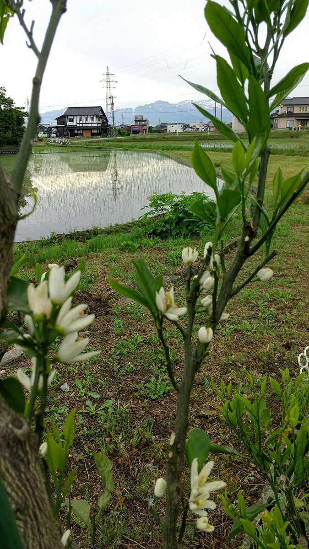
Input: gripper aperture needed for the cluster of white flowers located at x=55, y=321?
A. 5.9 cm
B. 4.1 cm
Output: A
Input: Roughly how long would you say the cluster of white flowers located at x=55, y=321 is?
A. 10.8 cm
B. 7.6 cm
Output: A
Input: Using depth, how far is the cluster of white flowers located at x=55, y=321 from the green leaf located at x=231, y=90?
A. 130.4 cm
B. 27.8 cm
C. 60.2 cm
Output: B
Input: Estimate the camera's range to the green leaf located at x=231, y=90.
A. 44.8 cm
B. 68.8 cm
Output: A
